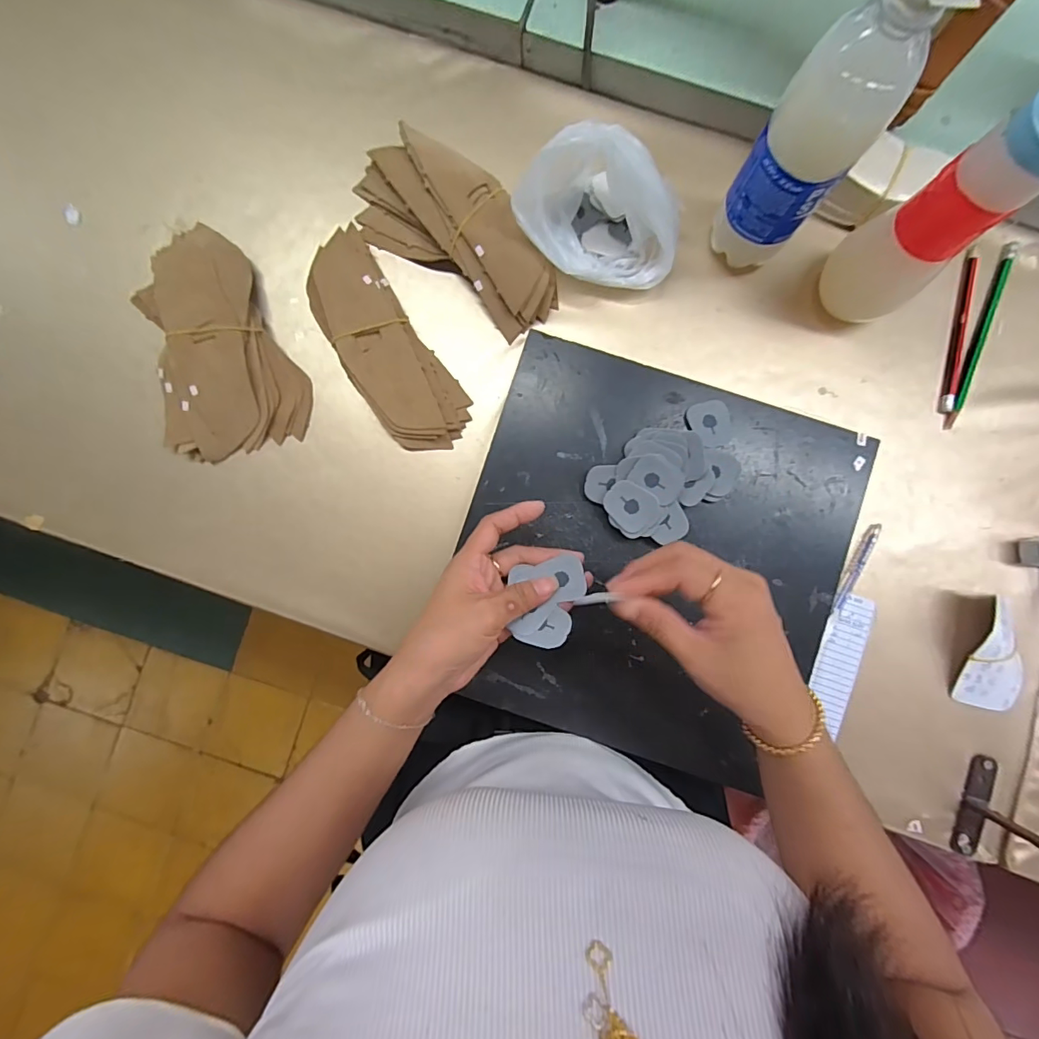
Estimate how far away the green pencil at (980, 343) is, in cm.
41.4
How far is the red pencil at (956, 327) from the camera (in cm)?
41.6
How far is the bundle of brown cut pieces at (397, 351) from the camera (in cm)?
41.3
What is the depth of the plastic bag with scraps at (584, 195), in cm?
38.2
